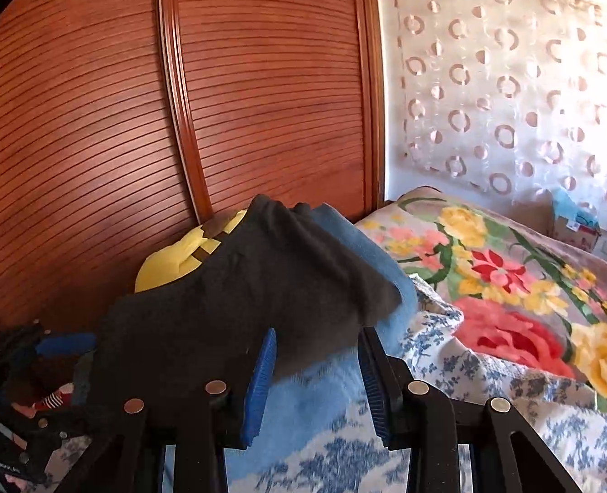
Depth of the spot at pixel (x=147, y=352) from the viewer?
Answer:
about 6.3 inches
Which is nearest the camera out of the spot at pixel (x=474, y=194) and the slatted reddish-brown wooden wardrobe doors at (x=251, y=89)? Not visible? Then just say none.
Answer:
the slatted reddish-brown wooden wardrobe doors at (x=251, y=89)
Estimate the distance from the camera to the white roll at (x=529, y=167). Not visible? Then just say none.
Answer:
none
